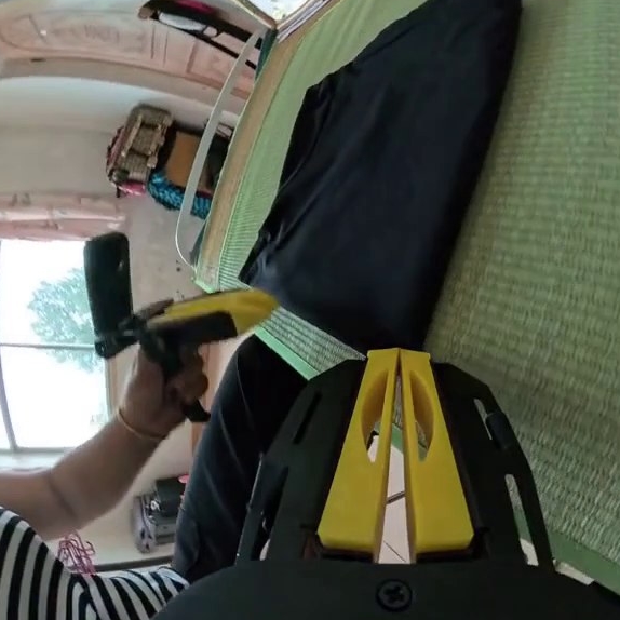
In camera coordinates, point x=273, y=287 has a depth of 41.0 cm.
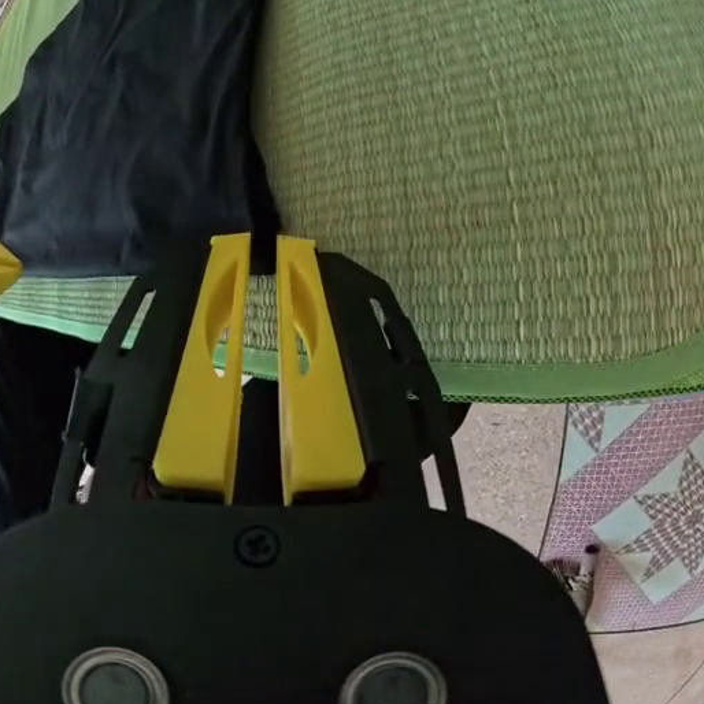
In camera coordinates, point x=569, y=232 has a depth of 15.7 cm.
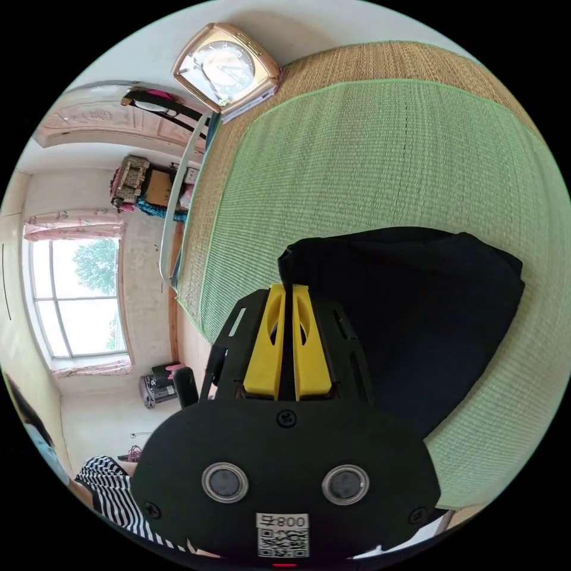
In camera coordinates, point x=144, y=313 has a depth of 256.2 cm.
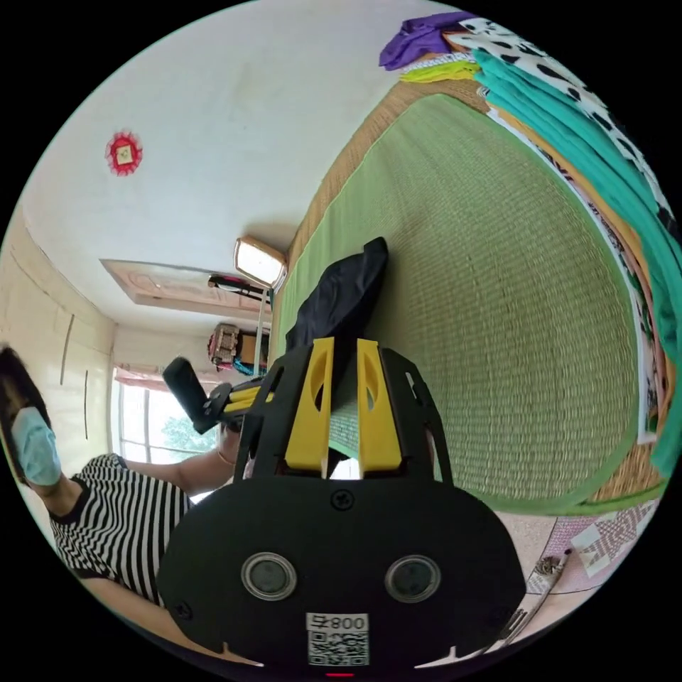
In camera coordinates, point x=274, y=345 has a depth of 133.1 cm.
